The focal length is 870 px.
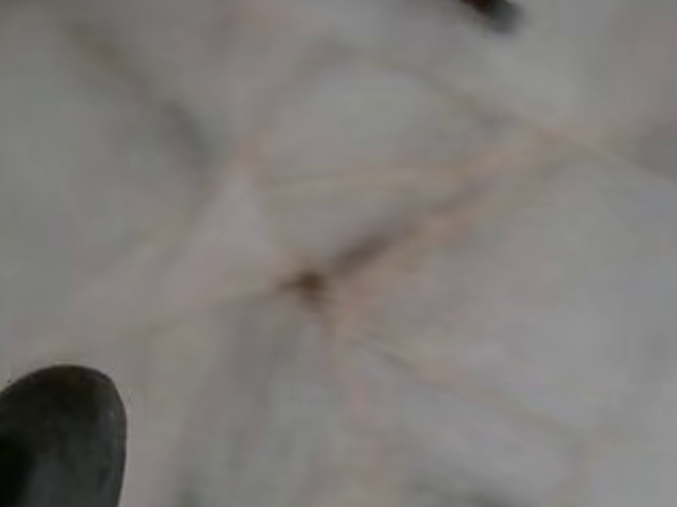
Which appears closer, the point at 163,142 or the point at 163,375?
the point at 163,375

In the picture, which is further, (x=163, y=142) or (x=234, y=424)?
(x=163, y=142)

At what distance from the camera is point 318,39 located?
0.883m

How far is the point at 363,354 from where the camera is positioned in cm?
72.5

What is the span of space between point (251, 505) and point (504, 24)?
1.716 feet

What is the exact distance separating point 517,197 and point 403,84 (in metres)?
0.158

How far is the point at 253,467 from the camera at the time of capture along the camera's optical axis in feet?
2.258

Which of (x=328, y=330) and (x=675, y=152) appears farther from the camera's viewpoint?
(x=675, y=152)

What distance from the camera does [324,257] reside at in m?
0.784

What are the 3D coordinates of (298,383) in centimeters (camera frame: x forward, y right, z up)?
(71.8, -3.3, -11.0)

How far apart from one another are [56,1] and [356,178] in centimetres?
38.2

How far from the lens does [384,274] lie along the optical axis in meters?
0.768

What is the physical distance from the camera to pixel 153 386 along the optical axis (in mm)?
749

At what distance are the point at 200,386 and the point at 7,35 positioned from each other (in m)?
0.448

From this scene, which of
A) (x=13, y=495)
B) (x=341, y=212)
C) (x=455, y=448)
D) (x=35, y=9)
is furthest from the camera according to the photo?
(x=35, y=9)

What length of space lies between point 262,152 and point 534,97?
26.5 centimetres

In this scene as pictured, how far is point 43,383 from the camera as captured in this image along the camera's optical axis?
9.2cm

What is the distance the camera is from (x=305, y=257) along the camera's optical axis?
0.787 metres

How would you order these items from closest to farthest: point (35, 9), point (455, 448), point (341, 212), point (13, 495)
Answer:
point (13, 495) → point (455, 448) → point (341, 212) → point (35, 9)

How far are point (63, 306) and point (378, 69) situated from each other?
379 mm

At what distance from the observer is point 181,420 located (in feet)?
2.375

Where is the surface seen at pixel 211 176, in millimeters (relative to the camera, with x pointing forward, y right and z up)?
(838, -123, 72)

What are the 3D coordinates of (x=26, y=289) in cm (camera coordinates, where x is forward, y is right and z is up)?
(81.5, -29.8, -3.5)
